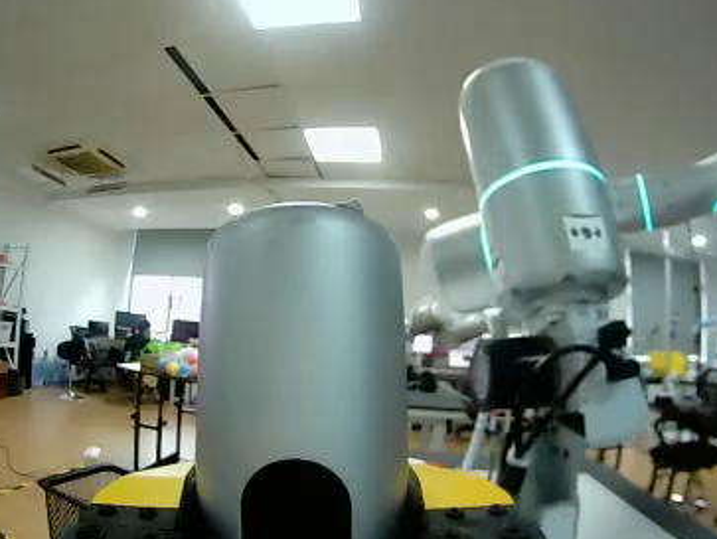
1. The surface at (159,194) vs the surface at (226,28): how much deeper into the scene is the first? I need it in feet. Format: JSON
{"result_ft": 7.6}
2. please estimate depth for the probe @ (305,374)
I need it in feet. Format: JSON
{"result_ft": 0.3}
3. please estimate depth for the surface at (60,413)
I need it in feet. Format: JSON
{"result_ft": 10.1}
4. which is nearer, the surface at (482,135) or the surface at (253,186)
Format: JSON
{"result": "surface at (482,135)"}
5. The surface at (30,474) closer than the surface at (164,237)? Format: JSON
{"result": true}
